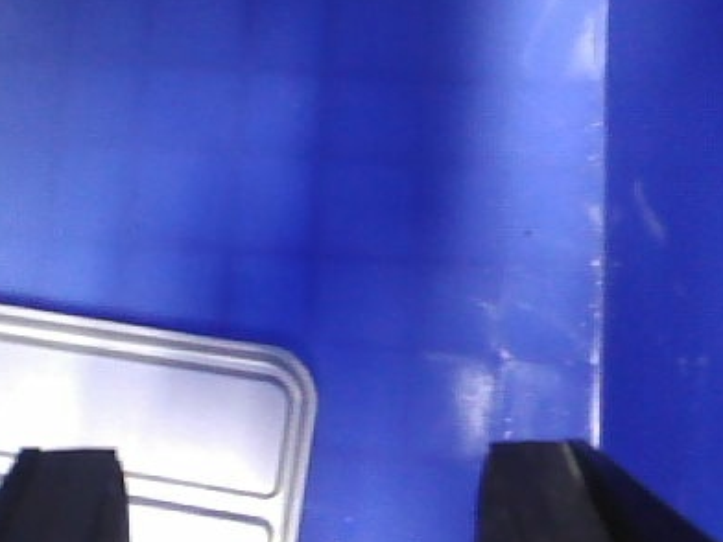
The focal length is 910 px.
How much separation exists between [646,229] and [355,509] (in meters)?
0.116

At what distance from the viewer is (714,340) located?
7.18 inches

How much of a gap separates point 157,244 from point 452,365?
10.0 centimetres

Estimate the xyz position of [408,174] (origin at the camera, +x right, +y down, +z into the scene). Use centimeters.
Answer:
(1.5, -3.1, 28.8)

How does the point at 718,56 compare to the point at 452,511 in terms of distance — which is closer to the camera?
the point at 718,56

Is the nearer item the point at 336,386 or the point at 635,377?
the point at 635,377

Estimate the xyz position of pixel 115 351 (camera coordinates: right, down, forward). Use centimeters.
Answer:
(-7.6, 2.5, 27.7)

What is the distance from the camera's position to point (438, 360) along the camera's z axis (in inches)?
11.04

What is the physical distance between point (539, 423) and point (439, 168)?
0.272 ft

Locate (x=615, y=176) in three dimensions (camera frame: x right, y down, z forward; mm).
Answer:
(75, -29, 280)

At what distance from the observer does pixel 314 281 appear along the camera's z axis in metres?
0.284

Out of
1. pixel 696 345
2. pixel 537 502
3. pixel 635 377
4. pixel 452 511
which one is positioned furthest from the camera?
pixel 452 511

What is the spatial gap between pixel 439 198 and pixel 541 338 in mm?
53

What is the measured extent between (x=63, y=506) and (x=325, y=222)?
197mm

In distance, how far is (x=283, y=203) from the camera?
0.944 feet

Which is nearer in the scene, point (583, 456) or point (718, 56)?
point (583, 456)

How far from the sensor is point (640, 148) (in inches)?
10.43

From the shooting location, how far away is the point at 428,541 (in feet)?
0.897

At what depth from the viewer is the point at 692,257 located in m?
0.203

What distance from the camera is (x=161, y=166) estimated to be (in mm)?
290

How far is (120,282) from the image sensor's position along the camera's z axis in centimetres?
28.6

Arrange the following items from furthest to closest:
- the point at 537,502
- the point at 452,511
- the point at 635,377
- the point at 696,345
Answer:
the point at 452,511 → the point at 635,377 → the point at 696,345 → the point at 537,502

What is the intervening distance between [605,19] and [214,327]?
15.5cm
